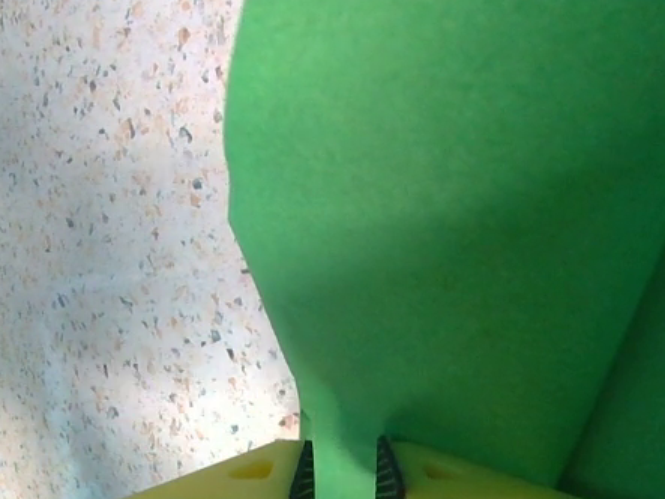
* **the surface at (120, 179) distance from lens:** 5.6 inches
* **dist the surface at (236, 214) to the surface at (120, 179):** 2.0 inches
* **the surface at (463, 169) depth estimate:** 2.9 inches
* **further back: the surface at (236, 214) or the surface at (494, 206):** the surface at (236, 214)
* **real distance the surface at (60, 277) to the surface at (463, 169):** 5.6 inches
